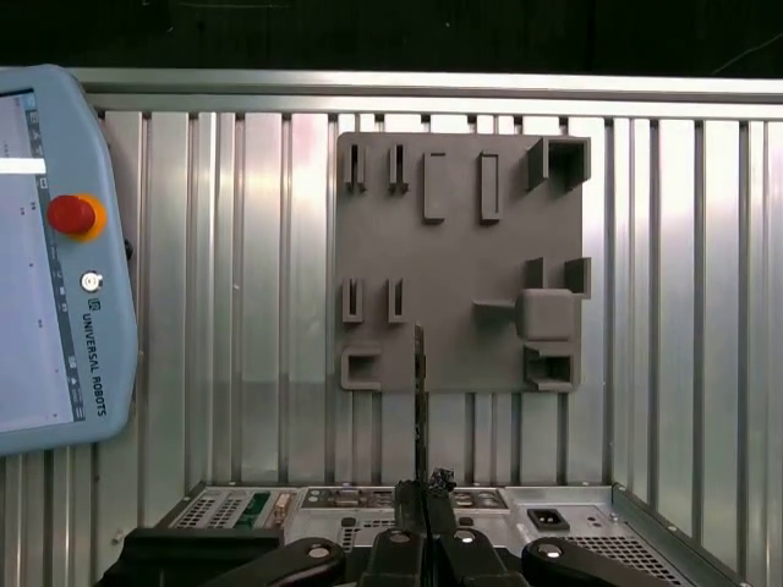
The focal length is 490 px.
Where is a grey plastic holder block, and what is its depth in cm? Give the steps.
Location: (447, 239)
Edge pixels: (461, 135), (461, 391)
Span in pixels = 391 - 135 = 256 px
Actual span: about 21.6 cm
Distance = focal length * actual span / span in pixels = 490 * 21.6 / 256 = 41.3 cm
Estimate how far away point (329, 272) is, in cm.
41.1
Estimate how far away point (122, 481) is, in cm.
40.9
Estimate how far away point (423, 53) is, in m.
1.241
